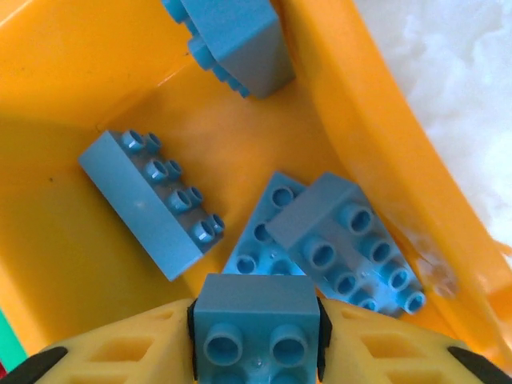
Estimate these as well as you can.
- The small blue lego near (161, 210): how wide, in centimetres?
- 3.4 centimetres
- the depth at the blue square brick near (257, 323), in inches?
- 3.1 inches
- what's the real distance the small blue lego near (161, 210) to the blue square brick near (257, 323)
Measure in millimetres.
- 66 millimetres
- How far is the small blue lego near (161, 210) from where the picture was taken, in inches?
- 4.9 inches
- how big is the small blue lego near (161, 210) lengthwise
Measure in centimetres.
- 6.3 centimetres
